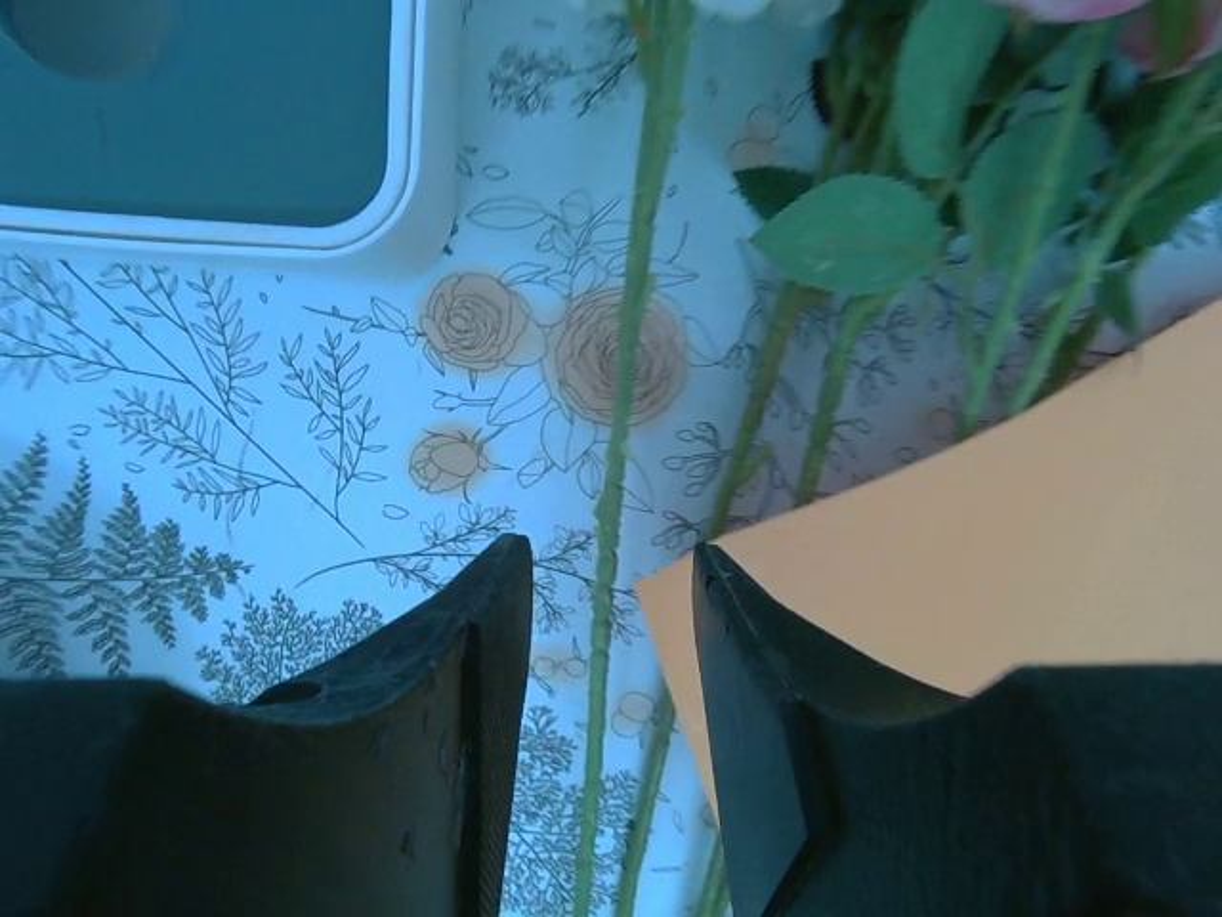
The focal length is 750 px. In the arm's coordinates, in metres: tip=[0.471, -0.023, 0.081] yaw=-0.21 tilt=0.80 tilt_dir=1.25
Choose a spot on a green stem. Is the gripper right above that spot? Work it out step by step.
Green stem: at (669, 37)
Spot straight below the gripper: (587, 507)
Gap right in the image ≈ 0.021 m
Gap up in the image ≈ 0.126 m
Image right, in the arm's axes = (cos(yaw), sin(yaw)) = (cos(-0.21), sin(-0.21)) = (0.978, -0.208)
Image up, in the arm's axes = (-sin(yaw), cos(yaw)) = (0.208, 0.978)
Move = gap right × image right + gap up × image up = 0.021 × (0.978, -0.208) + 0.126 × (0.208, 0.978) = (0.047, 0.119) m
New position = tip + move = (0.471, -0.023) + (0.047, 0.119) = (0.518, 0.096) m
Distance to move = √(0.047² + 0.119²) = 0.128 m
Lined up (within 0.02 m)? 0.128 ≥ 0.02, so no
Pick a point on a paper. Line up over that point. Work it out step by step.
Paper: at (1058, 539)
Spot straight below the gripper: (587, 507)
Gap right in the image ≈ 0.138 m
Gap up in the image ≈ -0.010 m
Image right, in the arm's axes = (cos(yaw), sin(yaw)) = (cos(-0.21), sin(-0.21)) = (0.978, -0.208)
Image up, in the arm's axes = (-sin(yaw), cos(yaw)) = (0.208, 0.978)
Move = gap right × image right + gap up × image up = 0.138 × (0.978, -0.208) + (-0.010) × (0.208, 0.978) = (0.133, -0.038) m
New position = tip + move = (0.471, -0.023) + (0.133, -0.038) = (0.604, -0.061) m
Distance to move = √(0.133² + (-0.038)²) = 0.138 m
Already lined up (within 0.02 m)? 0.138 ≥ 0.02, so no
